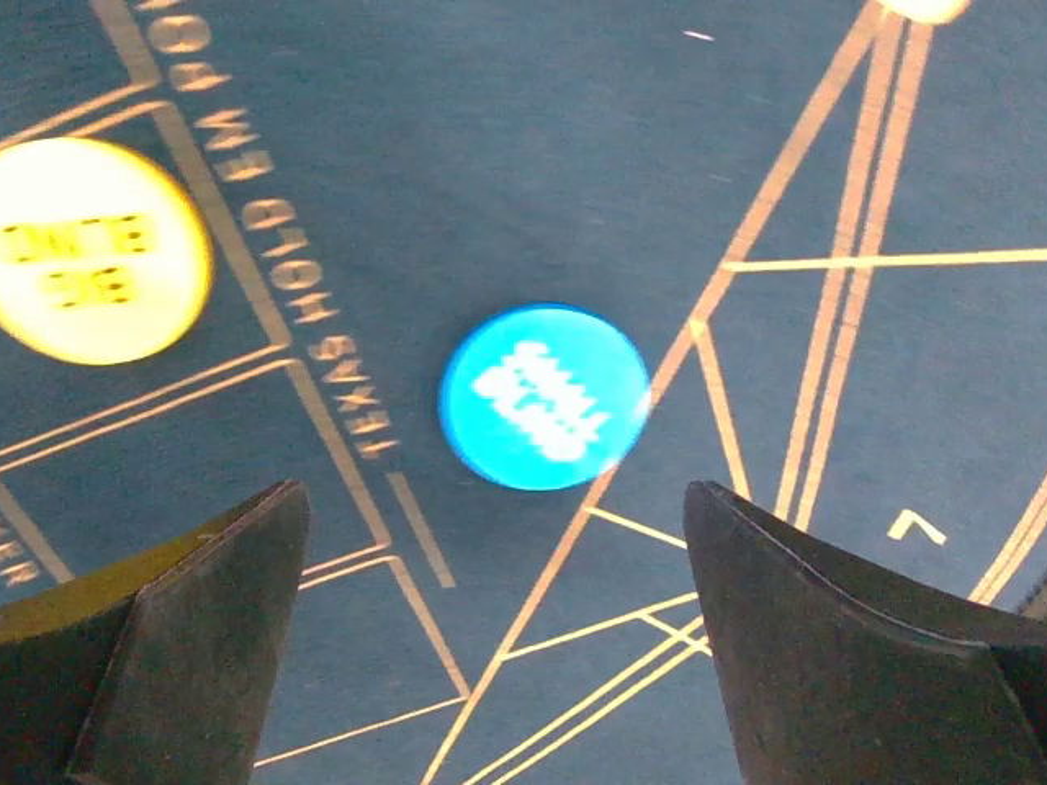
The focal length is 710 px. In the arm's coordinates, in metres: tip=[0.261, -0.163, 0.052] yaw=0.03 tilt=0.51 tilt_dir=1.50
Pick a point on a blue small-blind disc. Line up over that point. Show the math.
Blue small-blind disc: at (543, 388)
Spot straight below the gripper: (494, 428)
Offset right in the image ≈ 0.012 m
Offset up in the image ≈ 0.011 m
Image right, in the arm's axes = (cos(yaw), sin(yaw)) = (cos(0.03), sin(0.03)) = (1.000, 0.030)
Image up, in the arm's axes = (-sin(yaw), cos(yaw)) = (-0.030, 1.000)
Move = offset right × image right + offset up × image up = 0.012 × (1.000, 0.030) + 0.011 × (-0.030, 1.000) = (0.012, 0.011) m
Goal = tip + move = (0.261, -0.163) + (0.012, 0.011) = (0.273, -0.152) m
Distance to move = √(0.012² + 0.011²) = 0.016 m
Lined up already (within 0.02 m)? 0.016 < 0.02, so yes
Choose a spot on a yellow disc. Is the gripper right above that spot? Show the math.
Yellow disc: at (80, 237)
Spot straight below the gripper: (494, 428)
Offset right in the image ≈ -0.092 m
Offset up in the image ≈ 0.049 m
Image right, in the arm's axes = (cos(yaw), sin(yaw)) = (cos(0.03), sin(0.03)) = (1.000, 0.030)
Image up, in the arm's axes = (-sin(yaw), cos(yaw)) = (-0.030, 1.000)
Move = offset right × image right + offset up × image up = -0.092 × (1.000, 0.030) + 0.049 × (-0.030, 1.000) = (-0.093, 0.046) m
Goal = tip + move = (0.261, -0.163) + (-0.093, 0.046) = (0.168, -0.117) m
Distance to move = √((-0.093)² + 0.046²) = 0.104 m
Lined up (within 0.02 m)? 0.104 ≥ 0.02, so no
